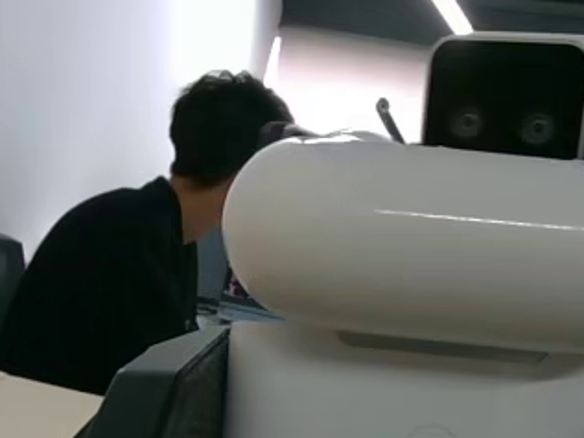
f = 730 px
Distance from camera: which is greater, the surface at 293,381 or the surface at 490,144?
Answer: surface at 490,144
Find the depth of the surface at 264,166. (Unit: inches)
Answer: 3.3
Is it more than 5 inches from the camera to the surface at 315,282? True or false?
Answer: False.
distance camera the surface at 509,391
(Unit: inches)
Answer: 3.2
